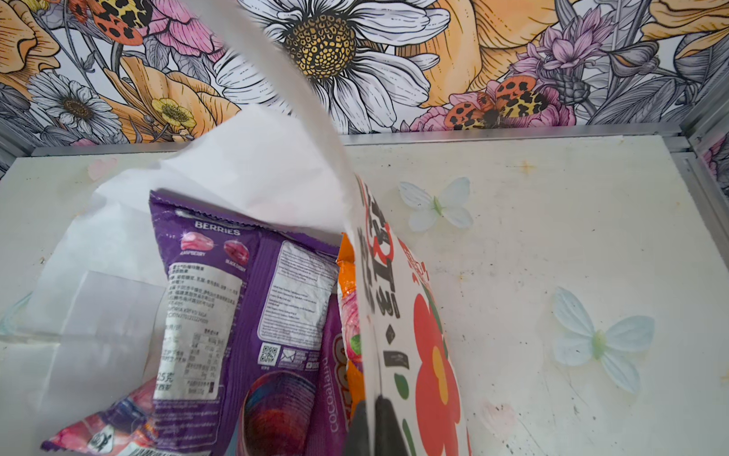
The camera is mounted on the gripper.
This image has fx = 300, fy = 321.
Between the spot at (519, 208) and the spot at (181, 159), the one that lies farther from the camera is the spot at (519, 208).
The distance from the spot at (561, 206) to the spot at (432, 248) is 0.19 m.
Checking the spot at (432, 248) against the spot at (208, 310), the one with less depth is the spot at (208, 310).
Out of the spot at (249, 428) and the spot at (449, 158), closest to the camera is the spot at (249, 428).
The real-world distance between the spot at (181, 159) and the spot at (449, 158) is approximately 0.39 m.
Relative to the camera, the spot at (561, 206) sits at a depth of 0.41 m.
